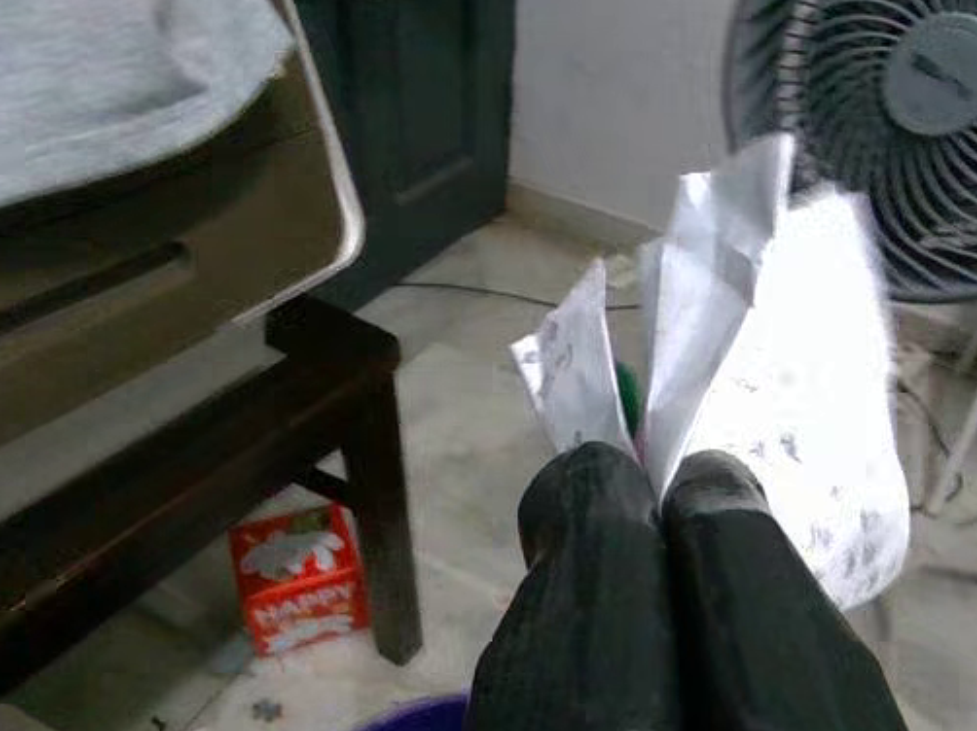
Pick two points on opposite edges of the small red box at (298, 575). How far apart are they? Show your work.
Real size ≈ 14.2 cm
Edge pixels: (285, 516), (313, 640)
Size in pixels = √((313 − 285)² + (640 − 516)²) = 127 px
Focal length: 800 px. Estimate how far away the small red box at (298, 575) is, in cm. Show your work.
Distance = focal length × real size / size in pixels = 800 × 14.2 / 127 = 89.4 cm
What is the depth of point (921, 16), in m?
0.41
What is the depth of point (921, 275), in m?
0.46
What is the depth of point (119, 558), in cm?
48.0
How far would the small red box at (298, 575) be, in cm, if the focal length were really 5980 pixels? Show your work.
Distance = focal length × real size / size in pixels = 5980 × 14.2 / 127 = 668.6 cm
